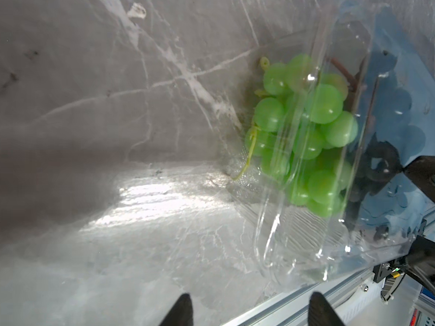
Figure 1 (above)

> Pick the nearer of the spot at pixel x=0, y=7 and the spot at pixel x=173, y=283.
Pretty sure it's the spot at pixel x=0, y=7.
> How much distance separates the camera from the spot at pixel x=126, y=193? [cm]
Roughly 13.3 cm.
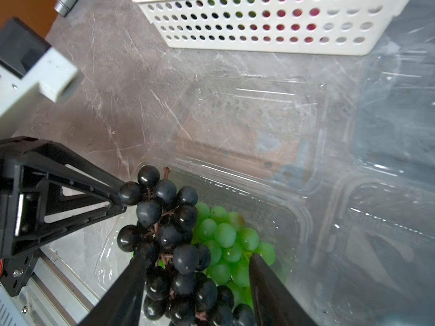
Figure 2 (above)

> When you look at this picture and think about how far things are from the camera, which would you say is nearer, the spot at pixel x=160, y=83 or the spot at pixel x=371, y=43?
I'd say the spot at pixel x=371, y=43.
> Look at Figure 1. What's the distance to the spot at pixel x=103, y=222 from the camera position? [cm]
Around 13.1 cm.
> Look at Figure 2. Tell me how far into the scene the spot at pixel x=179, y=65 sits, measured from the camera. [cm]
Looks like 28.9 cm.
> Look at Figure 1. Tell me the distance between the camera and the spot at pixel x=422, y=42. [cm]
The depth is 26.8 cm.
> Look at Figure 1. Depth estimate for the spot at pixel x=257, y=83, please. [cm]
Somewhere near 15.9 cm.
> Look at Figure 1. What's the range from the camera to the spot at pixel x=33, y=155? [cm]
Its depth is about 11.1 cm.
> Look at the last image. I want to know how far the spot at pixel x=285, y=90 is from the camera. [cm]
23.2 cm or so.
